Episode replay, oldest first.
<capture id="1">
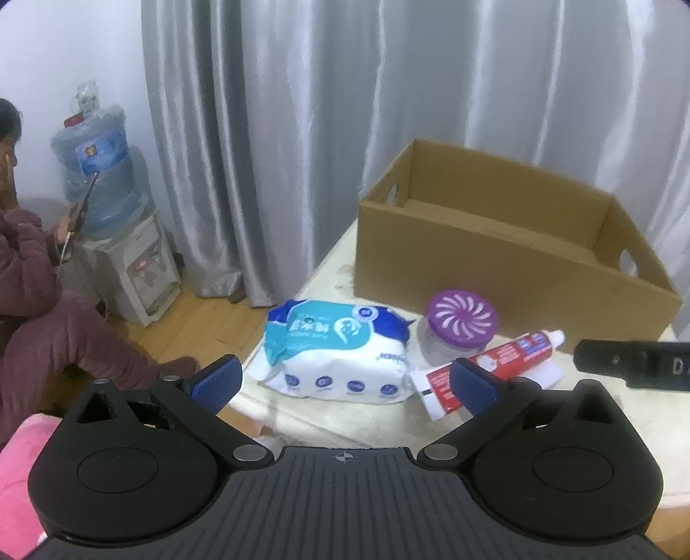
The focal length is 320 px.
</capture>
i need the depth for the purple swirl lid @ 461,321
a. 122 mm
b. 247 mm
b
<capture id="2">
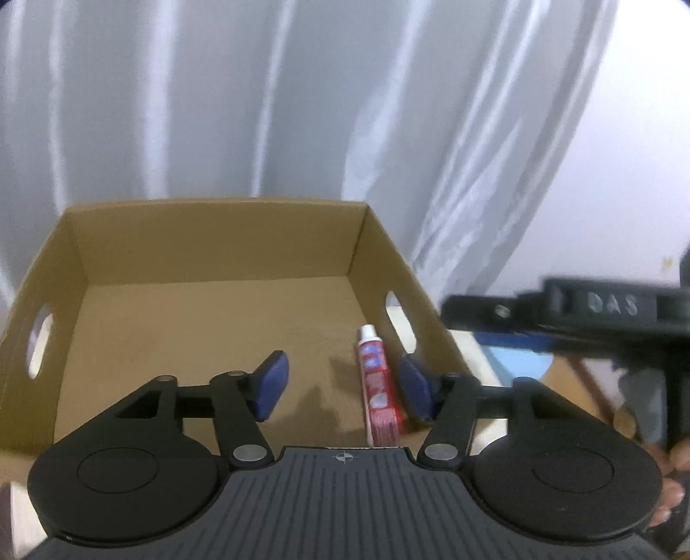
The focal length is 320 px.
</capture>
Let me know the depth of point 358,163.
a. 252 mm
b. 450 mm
b
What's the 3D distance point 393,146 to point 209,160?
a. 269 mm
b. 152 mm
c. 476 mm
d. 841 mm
a
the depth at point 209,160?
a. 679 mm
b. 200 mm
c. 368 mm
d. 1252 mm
c
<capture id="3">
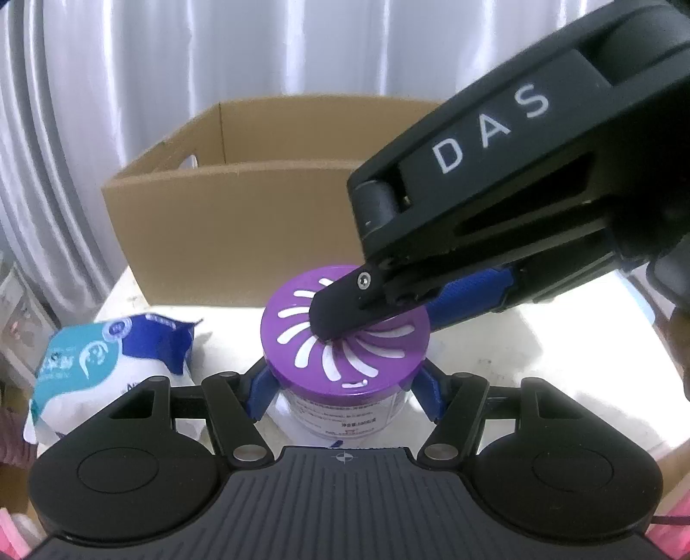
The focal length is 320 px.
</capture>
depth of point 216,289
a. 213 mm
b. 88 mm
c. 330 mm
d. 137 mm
a
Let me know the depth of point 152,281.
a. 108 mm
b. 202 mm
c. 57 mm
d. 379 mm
b
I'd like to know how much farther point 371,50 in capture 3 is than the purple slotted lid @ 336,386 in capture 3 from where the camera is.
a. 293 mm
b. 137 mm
a
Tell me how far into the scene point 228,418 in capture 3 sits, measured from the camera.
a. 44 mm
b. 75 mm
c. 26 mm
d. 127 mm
b
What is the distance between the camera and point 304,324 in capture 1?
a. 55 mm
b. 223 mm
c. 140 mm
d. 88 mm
b
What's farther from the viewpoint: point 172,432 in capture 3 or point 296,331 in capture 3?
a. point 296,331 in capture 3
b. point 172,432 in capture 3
a
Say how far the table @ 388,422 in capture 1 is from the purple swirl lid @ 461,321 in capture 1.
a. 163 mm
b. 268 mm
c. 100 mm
c
